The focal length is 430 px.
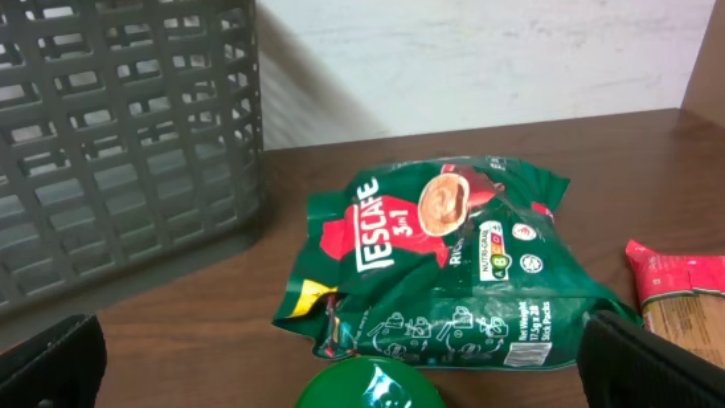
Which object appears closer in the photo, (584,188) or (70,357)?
(70,357)

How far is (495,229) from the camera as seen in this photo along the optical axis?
28.3 centimetres

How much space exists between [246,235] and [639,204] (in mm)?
395

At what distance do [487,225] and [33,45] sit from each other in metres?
0.295

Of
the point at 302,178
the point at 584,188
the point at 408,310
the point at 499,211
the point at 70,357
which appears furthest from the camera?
the point at 302,178

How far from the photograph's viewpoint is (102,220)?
0.312m

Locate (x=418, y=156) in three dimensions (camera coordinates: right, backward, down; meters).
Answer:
(0.074, -0.572, -0.063)

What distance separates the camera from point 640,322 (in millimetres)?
303

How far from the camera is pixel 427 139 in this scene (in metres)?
0.622

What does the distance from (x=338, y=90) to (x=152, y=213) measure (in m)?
0.334

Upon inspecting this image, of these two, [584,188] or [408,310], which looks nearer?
[408,310]

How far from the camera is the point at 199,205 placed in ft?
1.166

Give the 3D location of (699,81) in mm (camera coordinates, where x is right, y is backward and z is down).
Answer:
(483, -627, -176)

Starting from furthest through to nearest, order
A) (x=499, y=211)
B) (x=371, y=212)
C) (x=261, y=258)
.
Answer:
(x=261, y=258)
(x=371, y=212)
(x=499, y=211)

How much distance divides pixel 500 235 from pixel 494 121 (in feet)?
1.324

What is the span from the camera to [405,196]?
0.365 metres

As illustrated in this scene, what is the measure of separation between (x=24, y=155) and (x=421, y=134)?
0.488 metres

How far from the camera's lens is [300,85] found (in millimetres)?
583

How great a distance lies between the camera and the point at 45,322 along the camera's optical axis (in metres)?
0.324

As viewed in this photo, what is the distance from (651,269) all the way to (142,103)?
39.0cm

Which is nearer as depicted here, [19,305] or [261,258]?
[19,305]

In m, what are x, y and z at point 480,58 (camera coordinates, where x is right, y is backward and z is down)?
(0.163, -0.593, -0.200)

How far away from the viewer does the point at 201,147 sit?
34.2 cm
